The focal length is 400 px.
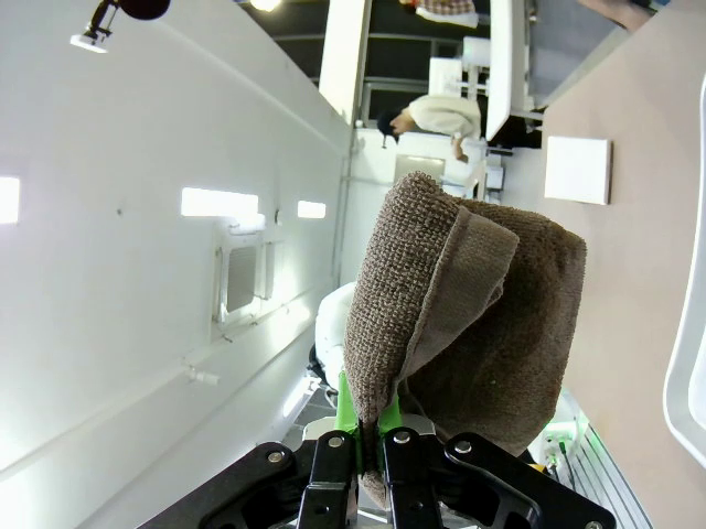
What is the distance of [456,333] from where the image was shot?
11.6 centimetres

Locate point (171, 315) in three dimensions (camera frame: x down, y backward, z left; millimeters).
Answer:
(267, -2307, 1115)

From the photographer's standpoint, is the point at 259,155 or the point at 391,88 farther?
the point at 391,88

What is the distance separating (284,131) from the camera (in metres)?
3.522

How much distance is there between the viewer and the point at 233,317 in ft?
10.128

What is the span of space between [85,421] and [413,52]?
230.88 inches

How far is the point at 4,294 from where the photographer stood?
46.09 inches

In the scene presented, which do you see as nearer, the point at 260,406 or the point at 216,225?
the point at 216,225

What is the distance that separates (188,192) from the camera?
7.696ft

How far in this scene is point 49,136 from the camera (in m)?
1.286

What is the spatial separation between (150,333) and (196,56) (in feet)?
5.659

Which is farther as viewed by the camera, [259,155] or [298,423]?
[298,423]

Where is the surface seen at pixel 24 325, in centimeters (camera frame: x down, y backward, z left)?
(22.3, -127.5, 137.0)

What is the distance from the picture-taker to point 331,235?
5.147 metres

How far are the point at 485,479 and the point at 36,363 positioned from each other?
1.910 meters

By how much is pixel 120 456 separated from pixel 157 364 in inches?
24.07

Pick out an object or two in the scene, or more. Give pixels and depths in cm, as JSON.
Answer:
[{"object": "cloth", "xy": [463, 320], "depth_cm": 11.5}]

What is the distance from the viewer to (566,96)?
761 mm
